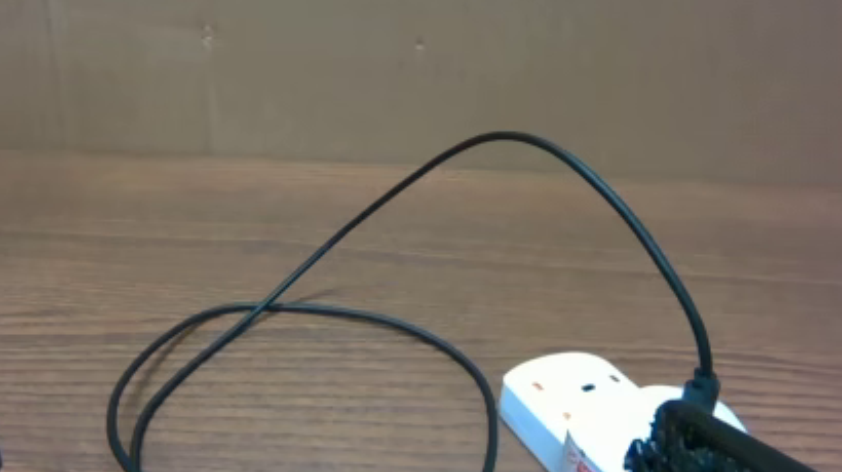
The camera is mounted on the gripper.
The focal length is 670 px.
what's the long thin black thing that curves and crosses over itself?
a black cable
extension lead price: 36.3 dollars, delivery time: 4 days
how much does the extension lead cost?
36.3 dollars
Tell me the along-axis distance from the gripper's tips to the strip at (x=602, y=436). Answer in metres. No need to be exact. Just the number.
0.14
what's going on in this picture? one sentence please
a black cable loops across a brown wood-grain surface and runs to a white power strip, with a plain tan panel behind it.
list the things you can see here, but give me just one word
cable
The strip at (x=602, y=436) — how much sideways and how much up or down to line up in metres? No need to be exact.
right 0.11 and down 0.14
